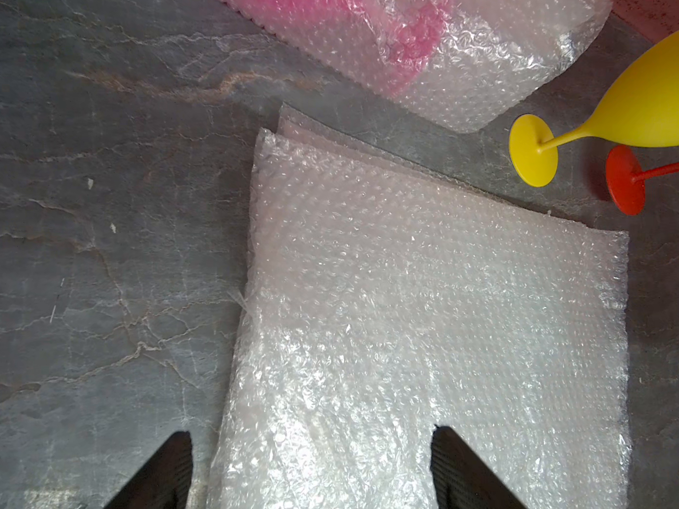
Query: How far would I have to move to get from the spot at pixel column 551, row 393 to the spot at pixel column 314, row 383 in a straight line (centimeters)?
Result: 23.3 cm.
Query: How far would I have to move to get from the spot at pixel column 529, row 239 to the spot at pixel column 507, row 229 in a straight line (centimeters)?
Result: 2.9 cm.
Query: How far would I have to move to get from the spot at pixel column 409, row 341 to the spot at pixel column 635, row 168 in a straight line (centimeters)?
Result: 38.3 cm.
Query: Estimate how far from the lens the spot at pixel column 314, row 383 is. (in centimeters)
Result: 21.9 cm.
Query: Tell me the distance from the viewpoint to the spot at pixel column 529, row 239. (in centimeters)
Result: 32.5 cm.
Query: depth check: the spot at pixel column 635, row 168 vs the spot at pixel column 409, row 341, which is farther
Result: The spot at pixel column 635, row 168.
Query: the depth at the spot at pixel column 358, row 120 (centimeters)?
Result: 28.6 cm.
Query: How far does the camera sit from the spot at pixel column 507, row 229 (centimeters)?
Result: 31.4 cm.
